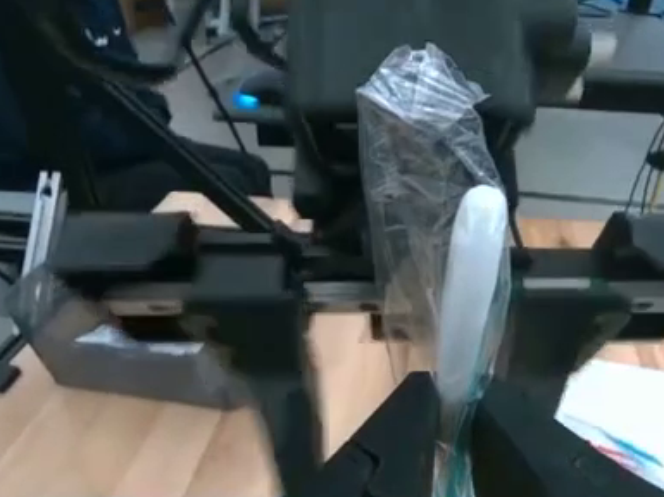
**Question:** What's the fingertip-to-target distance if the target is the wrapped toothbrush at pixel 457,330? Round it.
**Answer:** About 0.02 m from the wrapped toothbrush at pixel 457,330.

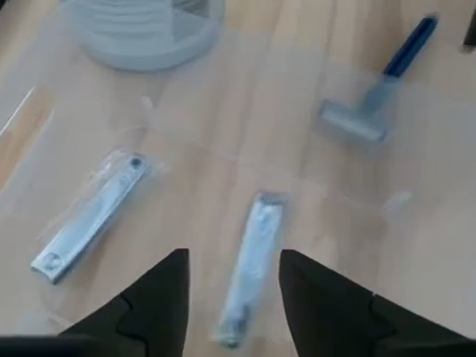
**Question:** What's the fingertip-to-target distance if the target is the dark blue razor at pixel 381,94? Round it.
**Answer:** About 0.18 m from the dark blue razor at pixel 381,94.

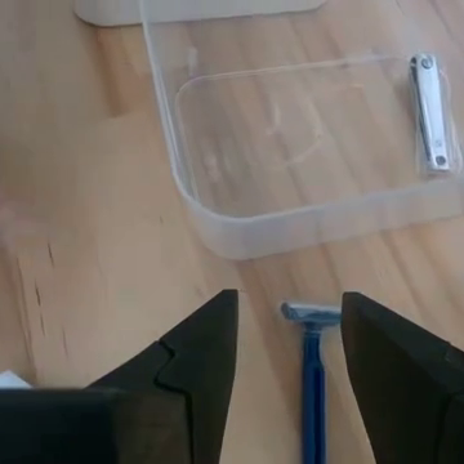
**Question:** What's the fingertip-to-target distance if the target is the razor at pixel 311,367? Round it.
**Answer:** About 0.12 m from the razor at pixel 311,367.

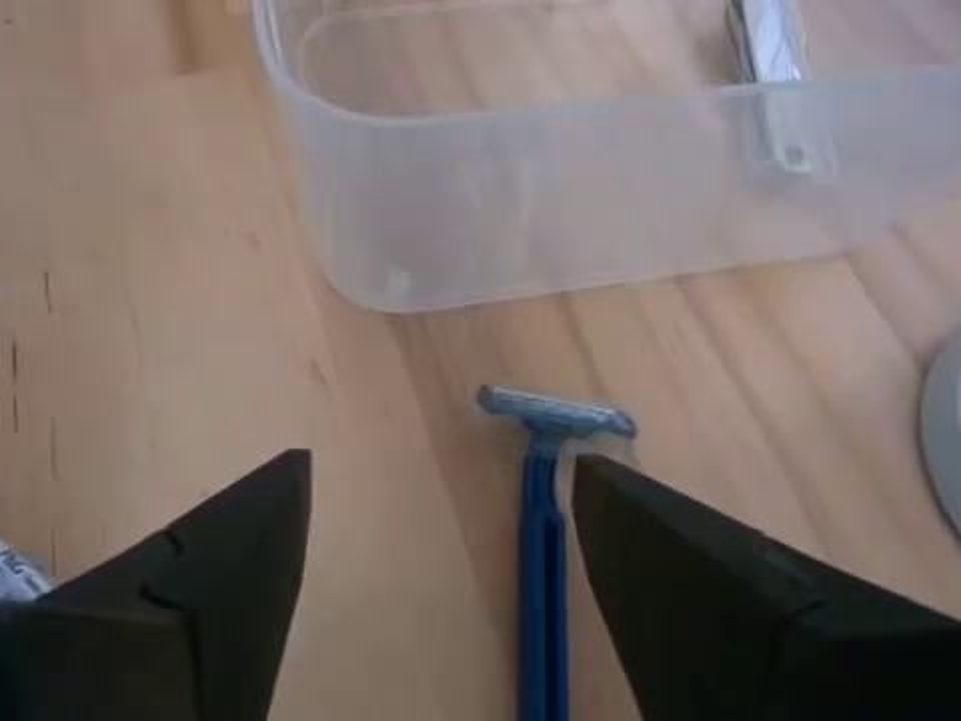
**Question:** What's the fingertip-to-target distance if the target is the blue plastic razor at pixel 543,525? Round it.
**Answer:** About 0.06 m from the blue plastic razor at pixel 543,525.

